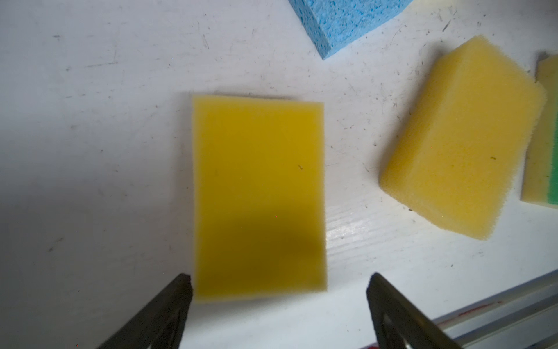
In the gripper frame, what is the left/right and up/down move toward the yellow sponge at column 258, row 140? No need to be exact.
left 1 cm, up 5 cm

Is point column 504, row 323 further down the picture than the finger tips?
yes

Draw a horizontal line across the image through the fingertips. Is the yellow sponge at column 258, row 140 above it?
yes

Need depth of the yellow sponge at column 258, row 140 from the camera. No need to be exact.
11 cm

